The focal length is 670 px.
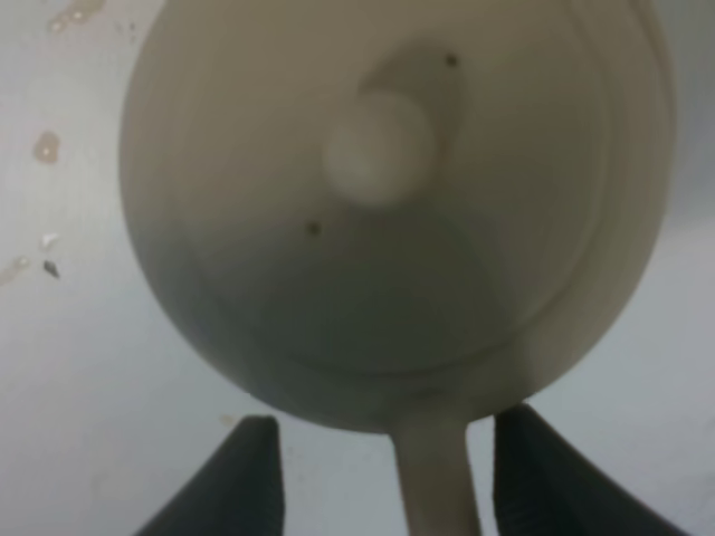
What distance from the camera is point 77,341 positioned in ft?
0.606

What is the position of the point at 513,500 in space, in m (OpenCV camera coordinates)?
(0.020, 0.029, 0.085)

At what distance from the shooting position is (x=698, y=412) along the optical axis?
0.201 m

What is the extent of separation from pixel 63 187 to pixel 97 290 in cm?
2.9

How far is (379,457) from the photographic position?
206mm

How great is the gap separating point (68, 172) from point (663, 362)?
168 millimetres

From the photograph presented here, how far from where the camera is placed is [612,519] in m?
0.079

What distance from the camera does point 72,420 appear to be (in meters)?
0.197

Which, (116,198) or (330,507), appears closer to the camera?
(116,198)

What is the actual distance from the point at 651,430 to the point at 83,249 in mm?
170

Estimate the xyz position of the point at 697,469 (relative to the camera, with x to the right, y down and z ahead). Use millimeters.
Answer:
(105, 61, 210)

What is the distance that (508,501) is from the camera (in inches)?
3.32

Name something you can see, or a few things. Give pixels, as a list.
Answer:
- loop handle (436,480)
- lid knob (380,150)

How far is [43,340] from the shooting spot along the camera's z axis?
0.608ft

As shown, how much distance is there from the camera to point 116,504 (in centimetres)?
20.9

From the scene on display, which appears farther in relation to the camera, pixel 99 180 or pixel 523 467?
pixel 99 180

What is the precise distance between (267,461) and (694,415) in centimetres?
15.2

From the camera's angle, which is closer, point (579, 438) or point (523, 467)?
point (523, 467)
